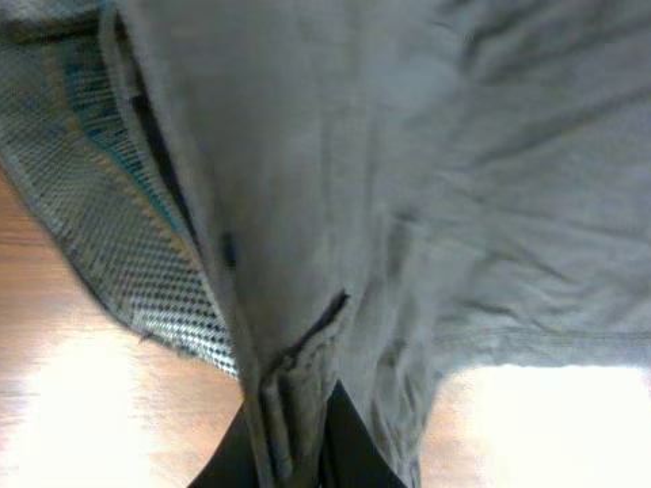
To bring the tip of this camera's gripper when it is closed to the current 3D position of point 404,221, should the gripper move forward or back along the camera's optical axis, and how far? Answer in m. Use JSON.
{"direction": "forward", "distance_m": 0.212}

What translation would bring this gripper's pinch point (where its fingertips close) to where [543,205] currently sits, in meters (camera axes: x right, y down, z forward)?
(0.159, -0.061, 0.222)

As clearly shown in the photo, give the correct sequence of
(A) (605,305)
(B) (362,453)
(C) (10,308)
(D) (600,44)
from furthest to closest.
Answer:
(A) (605,305)
(C) (10,308)
(D) (600,44)
(B) (362,453)

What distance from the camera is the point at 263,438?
7.0 cm

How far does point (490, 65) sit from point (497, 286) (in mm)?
153

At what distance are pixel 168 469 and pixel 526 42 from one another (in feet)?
1.38

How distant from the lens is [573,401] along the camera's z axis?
361 millimetres

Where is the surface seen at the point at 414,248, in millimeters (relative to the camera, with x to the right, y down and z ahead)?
(62, 3, 312)

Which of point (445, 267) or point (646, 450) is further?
point (646, 450)

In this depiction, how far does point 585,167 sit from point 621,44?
0.08m

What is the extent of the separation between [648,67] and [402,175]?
0.581ft

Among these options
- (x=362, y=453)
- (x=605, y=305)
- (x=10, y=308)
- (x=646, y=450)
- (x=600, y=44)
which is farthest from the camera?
(x=646, y=450)

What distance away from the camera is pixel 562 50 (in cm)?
29.2

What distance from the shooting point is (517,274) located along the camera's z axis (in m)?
0.33

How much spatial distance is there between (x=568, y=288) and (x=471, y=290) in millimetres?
74

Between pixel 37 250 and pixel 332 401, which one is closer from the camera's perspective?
pixel 332 401

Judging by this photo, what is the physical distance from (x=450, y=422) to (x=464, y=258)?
0.14 metres

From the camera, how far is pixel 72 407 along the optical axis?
13.50 inches

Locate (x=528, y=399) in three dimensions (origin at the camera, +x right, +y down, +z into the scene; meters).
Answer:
(0.162, 0.124, 0.359)

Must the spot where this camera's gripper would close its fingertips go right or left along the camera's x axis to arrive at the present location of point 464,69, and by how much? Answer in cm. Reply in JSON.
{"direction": "right", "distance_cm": 9.5}

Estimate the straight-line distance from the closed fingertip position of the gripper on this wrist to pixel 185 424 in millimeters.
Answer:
301

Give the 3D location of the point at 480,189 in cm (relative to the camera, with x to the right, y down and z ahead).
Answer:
(10.7, -3.8, 31.1)

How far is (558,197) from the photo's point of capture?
316 millimetres

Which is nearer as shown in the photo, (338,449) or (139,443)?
(338,449)

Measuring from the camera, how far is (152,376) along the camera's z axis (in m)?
0.34

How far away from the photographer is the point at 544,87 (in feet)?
0.97

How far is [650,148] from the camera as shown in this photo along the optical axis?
0.32m
